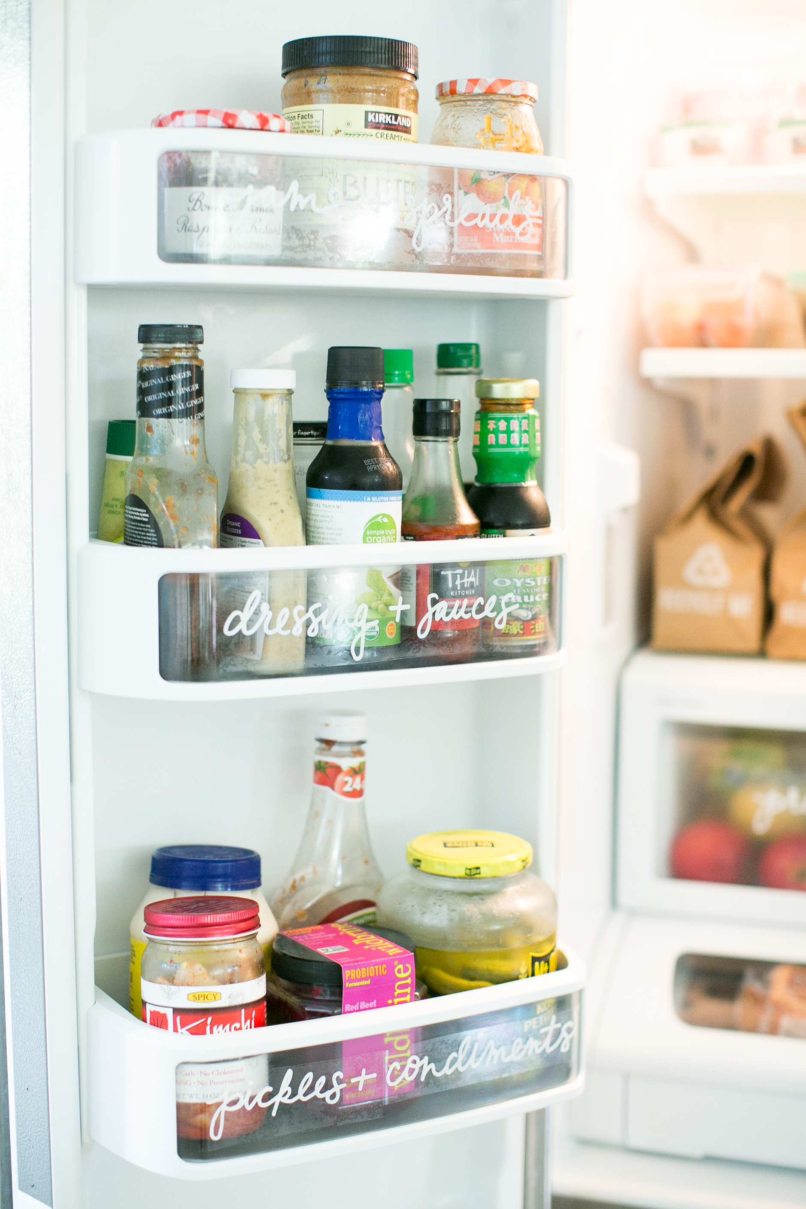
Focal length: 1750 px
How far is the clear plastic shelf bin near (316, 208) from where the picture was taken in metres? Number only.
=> 1.039
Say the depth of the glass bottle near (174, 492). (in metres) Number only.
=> 1.050
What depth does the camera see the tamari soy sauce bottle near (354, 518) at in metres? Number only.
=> 1.063
